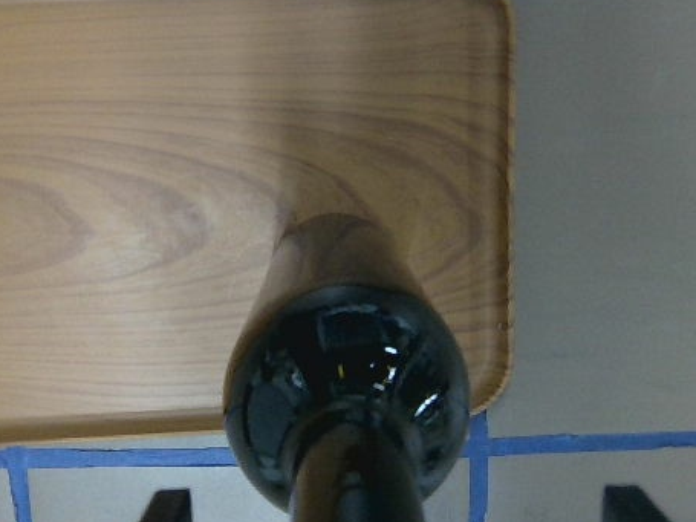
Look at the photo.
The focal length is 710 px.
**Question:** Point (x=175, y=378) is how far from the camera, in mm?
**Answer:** Around 361 millimetres

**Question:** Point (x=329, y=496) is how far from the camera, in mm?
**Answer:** Around 148 millimetres

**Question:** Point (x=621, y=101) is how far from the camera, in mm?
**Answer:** Around 344 millimetres

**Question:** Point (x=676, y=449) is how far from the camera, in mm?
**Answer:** Around 385 millimetres

